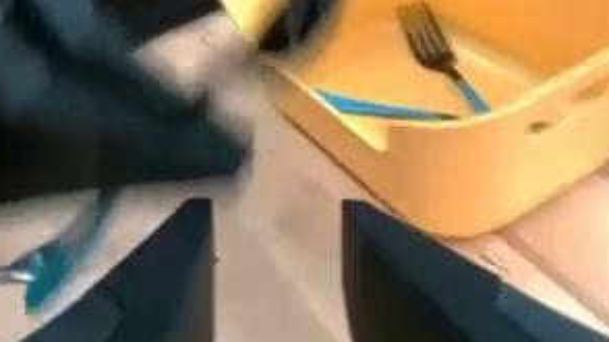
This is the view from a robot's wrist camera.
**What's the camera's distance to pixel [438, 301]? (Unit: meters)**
Maybe 0.074 meters.

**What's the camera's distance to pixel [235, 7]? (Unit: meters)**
Maybe 0.377 meters.

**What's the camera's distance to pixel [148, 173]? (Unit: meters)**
Maybe 0.167 meters.

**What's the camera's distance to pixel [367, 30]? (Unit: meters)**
Maybe 0.444 meters.

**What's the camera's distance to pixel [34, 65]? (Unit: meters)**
Maybe 0.156 meters.

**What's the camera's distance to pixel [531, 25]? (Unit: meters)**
Maybe 0.375 meters.

